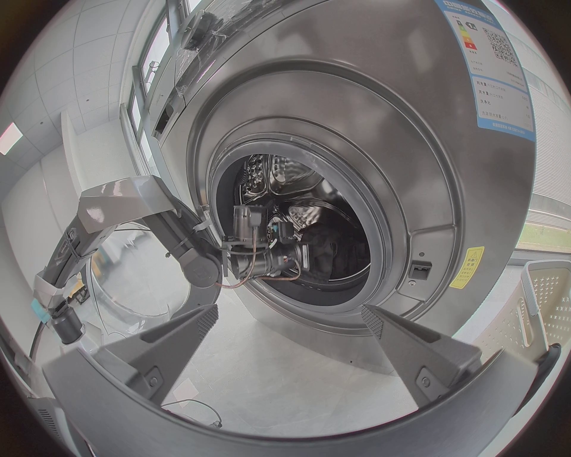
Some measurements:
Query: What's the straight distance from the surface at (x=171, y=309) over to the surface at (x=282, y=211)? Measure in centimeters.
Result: 49.4
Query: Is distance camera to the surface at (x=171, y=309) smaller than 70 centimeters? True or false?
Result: true
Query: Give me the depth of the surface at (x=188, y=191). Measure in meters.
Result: 0.314
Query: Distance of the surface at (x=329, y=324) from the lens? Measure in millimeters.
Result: 281
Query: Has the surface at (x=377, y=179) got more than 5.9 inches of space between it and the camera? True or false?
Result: false
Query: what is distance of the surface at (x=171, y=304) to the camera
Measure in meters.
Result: 0.341
